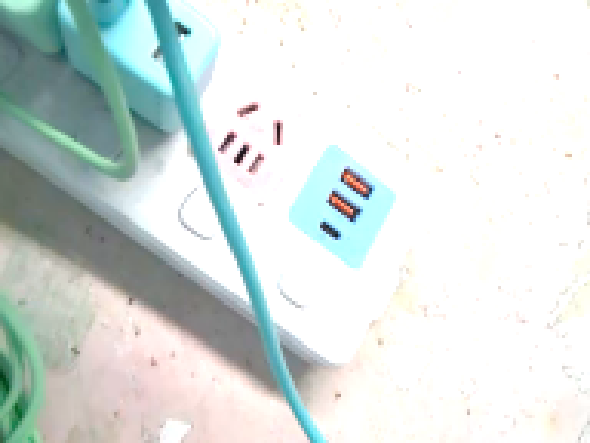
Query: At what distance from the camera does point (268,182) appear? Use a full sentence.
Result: Point (268,182) appears at a camera distance of 21 centimetres.
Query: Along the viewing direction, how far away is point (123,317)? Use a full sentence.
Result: The depth of point (123,317) is 22 centimetres.
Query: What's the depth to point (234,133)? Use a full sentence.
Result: Relative to the camera, point (234,133) sits at a depth of 21 centimetres.
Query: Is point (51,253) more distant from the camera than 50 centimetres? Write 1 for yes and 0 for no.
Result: 0
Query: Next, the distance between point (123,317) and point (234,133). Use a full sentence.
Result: Measured point to point, point (123,317) and point (234,133) are 8 centimetres apart.
